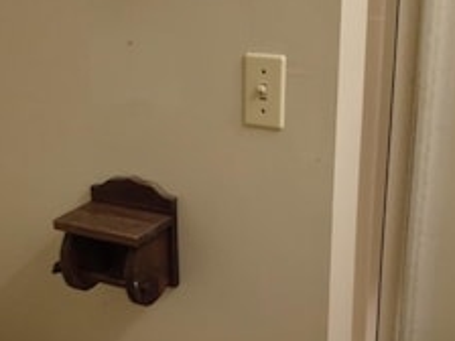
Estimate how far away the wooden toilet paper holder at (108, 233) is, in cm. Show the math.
Edge pixels: (131, 176), (132, 303)
Actual size ≈ 23.8 cm
Size in pixels = sqrt((132 - 131)^2 + (303 - 176)^2) = 127 px
Focal length ≈ 730 px
Distance from the camera = focal length * actual size / size in pixels = 730 * 23.8 / 127 = 136.8 cm
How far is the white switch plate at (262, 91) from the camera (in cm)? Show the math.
Edge pixels: (264, 53), (264, 129)
Actual size ≈ 12.6 cm
Size in pixels = 129 - 53 = 76 px
Distance from the camera = focal length * actual size / size in pixels = 730 * 12.6 / 76 = 121.0 cm
